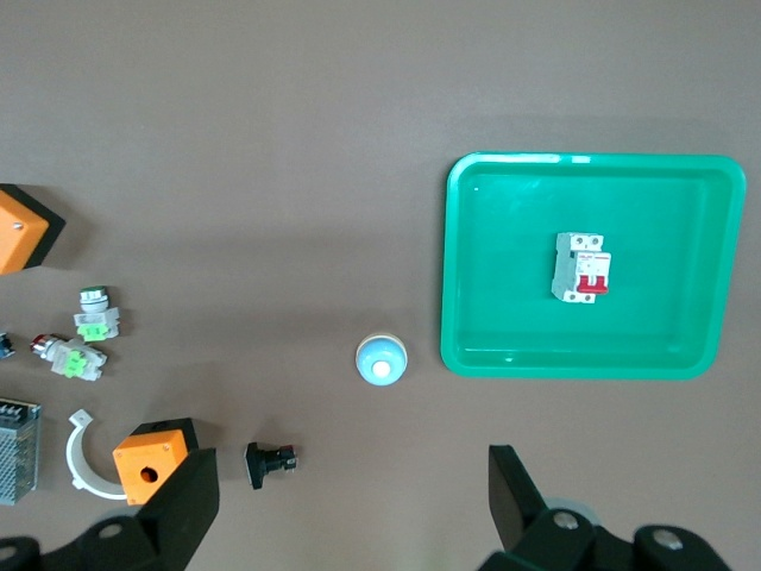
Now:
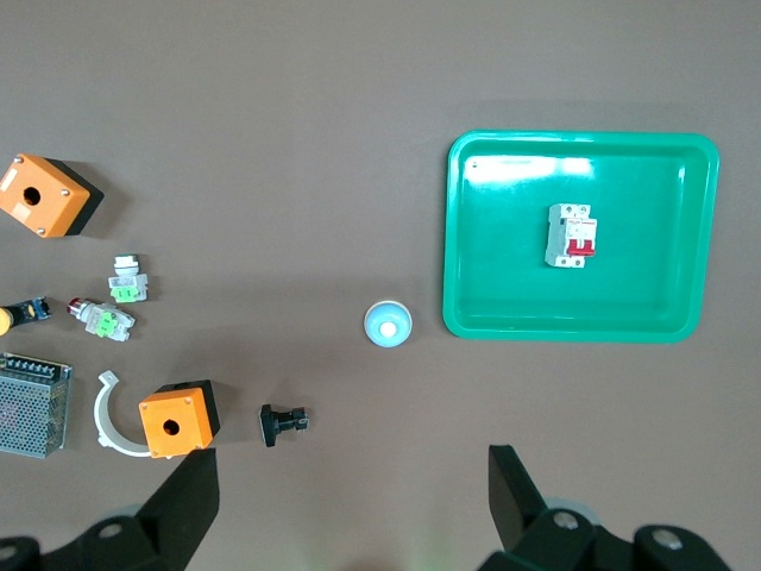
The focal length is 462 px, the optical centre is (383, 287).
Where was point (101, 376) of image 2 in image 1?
[72, 417]
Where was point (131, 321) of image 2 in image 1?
[102, 359]
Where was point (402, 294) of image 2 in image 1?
[396, 327]
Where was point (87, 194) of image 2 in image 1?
[45, 224]
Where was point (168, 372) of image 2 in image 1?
[145, 410]
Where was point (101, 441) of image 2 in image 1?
[75, 484]
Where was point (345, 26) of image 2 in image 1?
[330, 33]
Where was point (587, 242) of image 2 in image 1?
[600, 278]
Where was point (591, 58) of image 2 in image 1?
[607, 69]
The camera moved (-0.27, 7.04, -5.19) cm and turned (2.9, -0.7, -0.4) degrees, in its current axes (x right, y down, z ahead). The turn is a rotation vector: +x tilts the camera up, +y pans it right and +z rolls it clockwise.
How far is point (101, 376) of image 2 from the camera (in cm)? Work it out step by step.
Same point in image 1: (72, 417)
Lens distortion: small
With the camera's turn undone = (72, 417) rotated by (-2.9, 0.7, 0.4) degrees = (74, 439)
Parallax in y = 439 - 376 = 63 px
Pixels from centre = 439 - 287 = 152 px
Depth = (focal length * move down - pixels from centre * move ahead) / parallax = (462 * 7.04 - 152 * (-5.19)) / 63 = (3252.48 - (-788.88)) / 63 = 4041.36 / 63 = 64.1 cm
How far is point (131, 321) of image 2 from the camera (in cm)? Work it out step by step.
Same point in image 1: (102, 359)
Lens distortion: small
With the camera's turn undone = (102, 359) rotated by (-2.9, 0.7, 0.4) degrees = (107, 381)
Parallax in y = 381 - 321 = 60 px
Pixels from centre = 381 - 287 = 94 px
Depth = (focal length * move down - pixels from centre * move ahead) / parallax = (462 * 7.04 - 94 * (-5.19)) / 60 = (3252.48 - (-487.86)) / 60 = 3740.34 / 60 = 62.3 cm
